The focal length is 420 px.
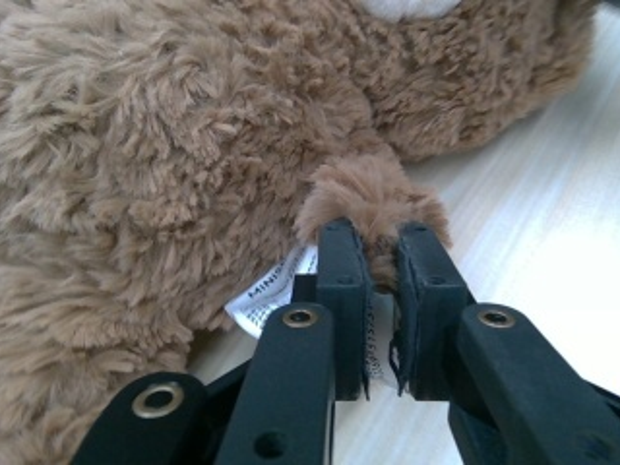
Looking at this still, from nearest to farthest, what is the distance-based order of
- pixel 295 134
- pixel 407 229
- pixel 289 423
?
1. pixel 289 423
2. pixel 407 229
3. pixel 295 134

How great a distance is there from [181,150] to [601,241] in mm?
171

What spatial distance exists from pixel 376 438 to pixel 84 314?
0.336ft

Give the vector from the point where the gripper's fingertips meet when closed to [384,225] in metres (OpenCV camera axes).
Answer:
(0.003, -0.009, 0.000)

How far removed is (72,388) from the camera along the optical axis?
10.5 centimetres

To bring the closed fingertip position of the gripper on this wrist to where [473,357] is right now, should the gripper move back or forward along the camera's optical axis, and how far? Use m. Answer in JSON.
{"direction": "back", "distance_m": 0.048}

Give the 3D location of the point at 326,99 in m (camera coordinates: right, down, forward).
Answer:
(0.006, -0.049, 0.156)

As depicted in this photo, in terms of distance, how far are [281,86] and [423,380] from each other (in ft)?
0.329

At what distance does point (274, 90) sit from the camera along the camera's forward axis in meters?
0.135

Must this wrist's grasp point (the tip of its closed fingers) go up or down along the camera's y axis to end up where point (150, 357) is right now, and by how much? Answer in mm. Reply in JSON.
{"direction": "down", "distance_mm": 27}

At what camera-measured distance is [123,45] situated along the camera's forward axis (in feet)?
0.369

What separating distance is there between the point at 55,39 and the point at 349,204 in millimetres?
86

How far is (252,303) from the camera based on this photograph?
118 mm

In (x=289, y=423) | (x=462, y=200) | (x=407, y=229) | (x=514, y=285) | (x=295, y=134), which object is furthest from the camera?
(x=462, y=200)

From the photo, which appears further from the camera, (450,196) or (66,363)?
(450,196)

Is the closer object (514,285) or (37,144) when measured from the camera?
(37,144)

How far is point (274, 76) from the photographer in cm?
13.4

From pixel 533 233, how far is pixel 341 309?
137mm

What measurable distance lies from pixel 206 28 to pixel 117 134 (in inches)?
1.57

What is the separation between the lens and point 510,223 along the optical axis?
0.184 m

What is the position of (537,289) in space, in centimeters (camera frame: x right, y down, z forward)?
(9.3, 2.3, 16.5)

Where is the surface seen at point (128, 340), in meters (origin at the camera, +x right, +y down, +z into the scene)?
(-0.049, 0.029, 0.117)

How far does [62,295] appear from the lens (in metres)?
0.113

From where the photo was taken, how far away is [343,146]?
16.0 centimetres

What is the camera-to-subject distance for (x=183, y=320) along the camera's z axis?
12.6 cm

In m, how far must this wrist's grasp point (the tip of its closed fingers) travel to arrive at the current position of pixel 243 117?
0.056

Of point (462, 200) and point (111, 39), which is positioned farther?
point (462, 200)
